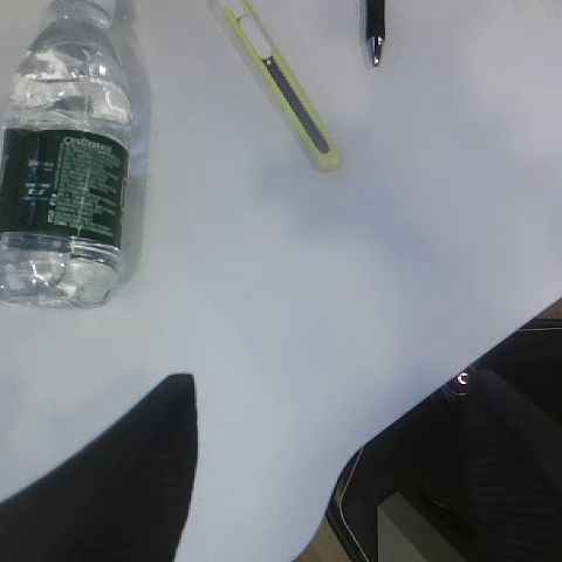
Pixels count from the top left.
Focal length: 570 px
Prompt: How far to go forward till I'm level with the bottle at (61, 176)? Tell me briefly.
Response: Roughly 16.8 cm ahead of the tips.

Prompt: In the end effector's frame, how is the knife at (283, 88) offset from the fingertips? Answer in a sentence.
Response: Move the gripper 2.5 cm to the left, 4.6 cm up and 25.5 cm forward.

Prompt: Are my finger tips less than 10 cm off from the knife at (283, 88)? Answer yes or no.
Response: No.

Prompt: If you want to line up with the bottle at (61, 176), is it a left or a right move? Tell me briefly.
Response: The answer is left.

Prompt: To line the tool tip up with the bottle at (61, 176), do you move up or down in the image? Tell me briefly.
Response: Up.

